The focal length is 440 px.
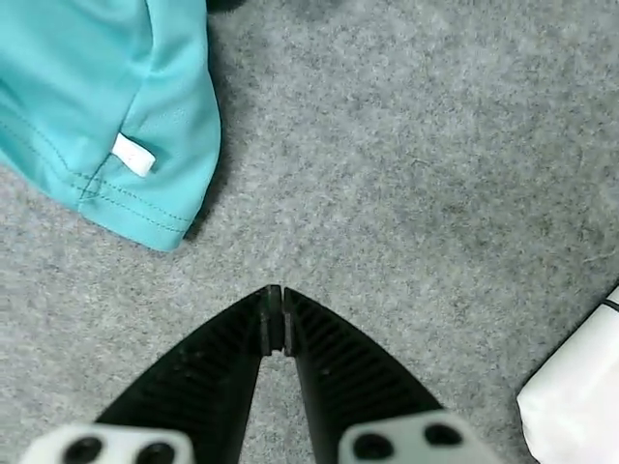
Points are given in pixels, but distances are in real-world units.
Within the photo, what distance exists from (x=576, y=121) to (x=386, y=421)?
0.659 feet

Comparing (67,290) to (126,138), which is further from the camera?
(67,290)

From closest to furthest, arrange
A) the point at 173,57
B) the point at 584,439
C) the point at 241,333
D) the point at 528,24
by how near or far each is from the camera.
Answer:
the point at 241,333, the point at 173,57, the point at 528,24, the point at 584,439

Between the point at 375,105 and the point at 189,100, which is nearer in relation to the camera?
the point at 189,100

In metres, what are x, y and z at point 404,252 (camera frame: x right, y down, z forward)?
(0.056, 0.014, 0.230)

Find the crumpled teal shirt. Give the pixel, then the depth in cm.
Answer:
(88, 98), 17.8 cm

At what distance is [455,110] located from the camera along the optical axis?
21.4 centimetres

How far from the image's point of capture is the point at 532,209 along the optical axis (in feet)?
0.737

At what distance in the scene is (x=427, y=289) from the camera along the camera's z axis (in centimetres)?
23.4

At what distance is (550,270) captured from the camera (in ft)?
0.760

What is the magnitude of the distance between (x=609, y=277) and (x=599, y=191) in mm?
47

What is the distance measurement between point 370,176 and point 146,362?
0.527 feet

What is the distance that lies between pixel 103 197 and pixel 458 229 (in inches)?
6.81

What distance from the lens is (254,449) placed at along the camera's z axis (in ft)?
0.844

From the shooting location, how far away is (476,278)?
233 millimetres

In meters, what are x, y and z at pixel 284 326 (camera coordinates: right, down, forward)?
(-0.003, 0.027, 0.121)

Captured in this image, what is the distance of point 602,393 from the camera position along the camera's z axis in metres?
0.245

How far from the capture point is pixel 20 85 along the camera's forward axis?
18.1 cm
